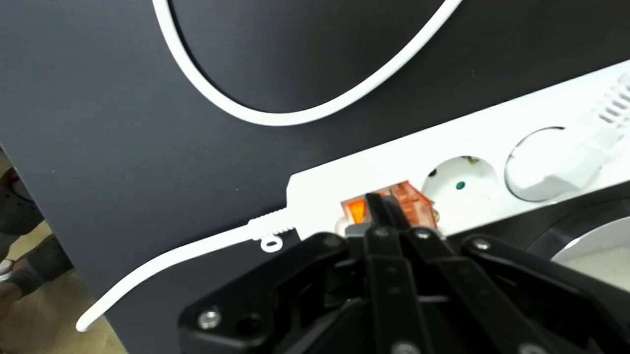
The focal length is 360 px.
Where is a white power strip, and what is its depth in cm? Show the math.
Pixel: (482, 135)
Edges: (453, 120), (488, 222)
Size in pixels = sqrt((488 - 453)**2 + (222 - 120)**2) = 108 px
Real size ~ 5.9 cm
Distance from the camera = focal length * real size / size in pixels = 360 * 5.9 / 108 = 19.7 cm
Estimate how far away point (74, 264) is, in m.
0.238
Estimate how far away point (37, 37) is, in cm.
18.5
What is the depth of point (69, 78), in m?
0.193
